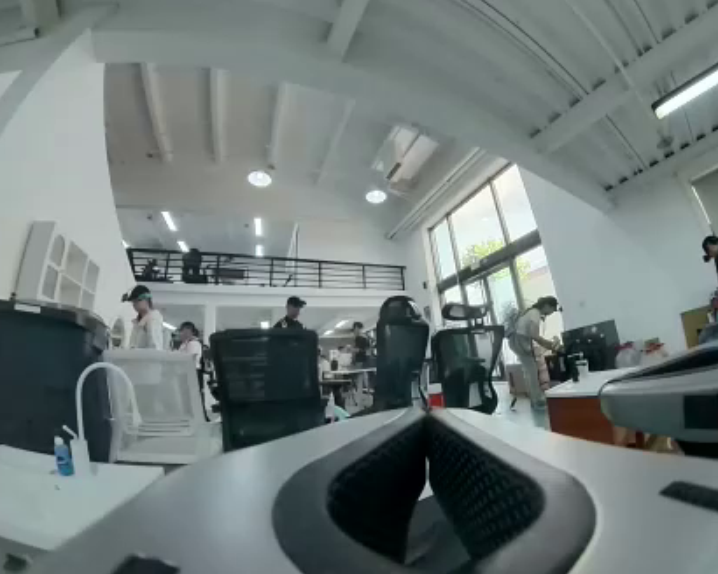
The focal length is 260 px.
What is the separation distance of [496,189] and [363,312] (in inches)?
159.91

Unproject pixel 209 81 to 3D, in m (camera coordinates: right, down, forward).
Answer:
(-3.108, -3.863, 4.227)

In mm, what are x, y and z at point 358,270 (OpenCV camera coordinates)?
(-29, -412, 6659)

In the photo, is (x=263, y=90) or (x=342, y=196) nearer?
(x=263, y=90)

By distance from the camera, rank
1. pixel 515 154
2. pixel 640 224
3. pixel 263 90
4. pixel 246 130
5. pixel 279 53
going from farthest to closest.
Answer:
pixel 246 130, pixel 263 90, pixel 640 224, pixel 515 154, pixel 279 53

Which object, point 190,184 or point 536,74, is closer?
point 536,74

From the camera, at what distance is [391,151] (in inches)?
189.34

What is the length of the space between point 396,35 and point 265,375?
1.973 m

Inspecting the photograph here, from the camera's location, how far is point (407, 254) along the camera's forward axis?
7088 mm

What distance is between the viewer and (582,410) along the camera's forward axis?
3.466 feet

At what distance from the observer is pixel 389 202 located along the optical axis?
22.933ft

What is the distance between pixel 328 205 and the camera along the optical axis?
22.135 feet

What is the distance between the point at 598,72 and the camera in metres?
1.088

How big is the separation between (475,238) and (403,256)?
2.331 m

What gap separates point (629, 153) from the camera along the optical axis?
5.607 ft

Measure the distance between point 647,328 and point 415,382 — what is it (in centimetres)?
323.2

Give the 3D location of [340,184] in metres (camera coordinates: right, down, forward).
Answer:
(-0.530, -2.609, 6.618)

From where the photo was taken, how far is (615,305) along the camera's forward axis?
2469mm

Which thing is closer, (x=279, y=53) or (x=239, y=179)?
(x=279, y=53)

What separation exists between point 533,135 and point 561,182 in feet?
2.155

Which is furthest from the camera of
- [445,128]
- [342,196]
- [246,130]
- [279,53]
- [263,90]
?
[342,196]

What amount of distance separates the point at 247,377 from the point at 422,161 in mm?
5465

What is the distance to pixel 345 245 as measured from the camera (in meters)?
6.795
